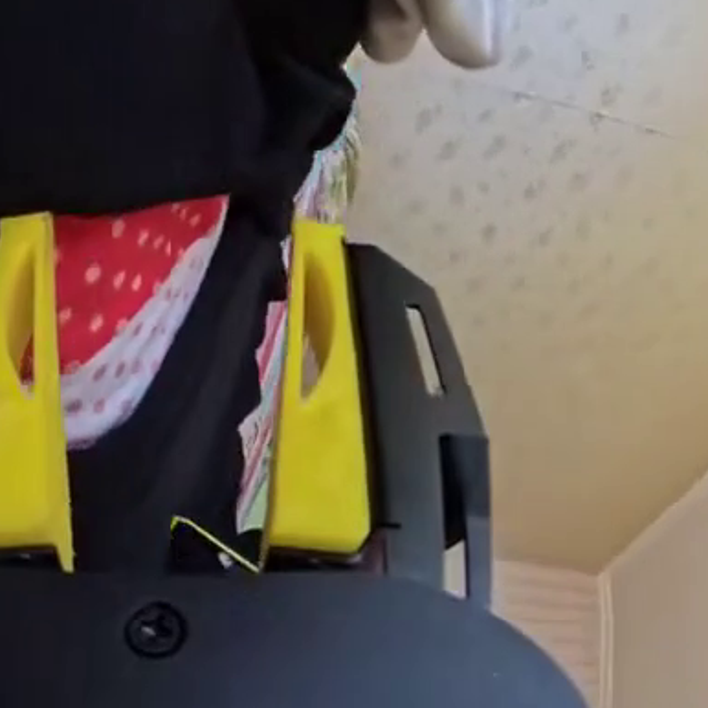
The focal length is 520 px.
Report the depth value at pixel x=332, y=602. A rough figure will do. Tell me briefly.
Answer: The distance from the camera to pixel x=332, y=602 is 0.06 metres.
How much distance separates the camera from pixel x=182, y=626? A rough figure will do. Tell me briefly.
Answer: From the lens, pixel x=182, y=626 is about 0.05 metres away.
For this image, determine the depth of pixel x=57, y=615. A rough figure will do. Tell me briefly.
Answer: The image puts pixel x=57, y=615 at a depth of 0.05 metres.
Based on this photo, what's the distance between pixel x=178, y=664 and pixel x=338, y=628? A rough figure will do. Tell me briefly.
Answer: The distance from pixel x=178, y=664 to pixel x=338, y=628 is 0.02 metres.
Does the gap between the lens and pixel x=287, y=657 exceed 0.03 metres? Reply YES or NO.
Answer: YES.
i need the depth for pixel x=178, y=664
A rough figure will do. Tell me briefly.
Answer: The z-distance from the camera to pixel x=178, y=664 is 0.05 metres.
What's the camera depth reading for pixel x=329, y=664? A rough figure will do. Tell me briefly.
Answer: Pixel x=329, y=664 sits 0.05 metres from the camera.
